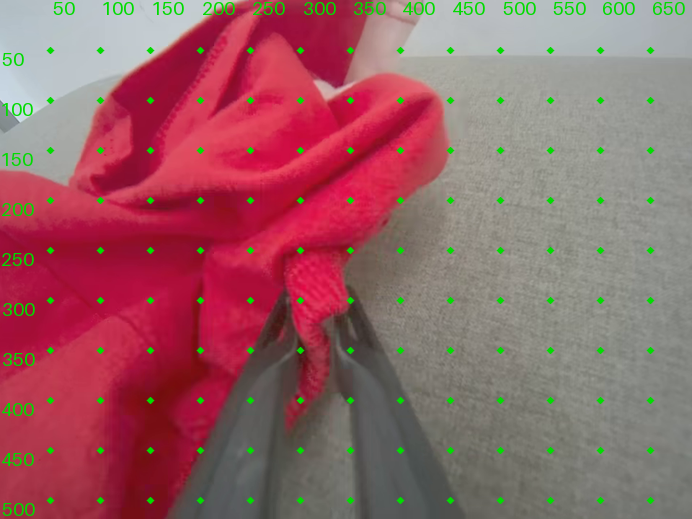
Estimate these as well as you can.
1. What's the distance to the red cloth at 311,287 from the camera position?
3.5 inches
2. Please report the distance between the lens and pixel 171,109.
4.8 inches
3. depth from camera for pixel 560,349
3.8 inches
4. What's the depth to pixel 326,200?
3.7 inches
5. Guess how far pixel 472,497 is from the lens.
3.1 inches
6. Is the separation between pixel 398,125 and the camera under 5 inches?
yes
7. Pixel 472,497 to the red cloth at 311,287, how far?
2.5 inches
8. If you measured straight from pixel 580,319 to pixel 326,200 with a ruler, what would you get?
3.1 inches
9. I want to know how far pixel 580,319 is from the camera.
3.9 inches
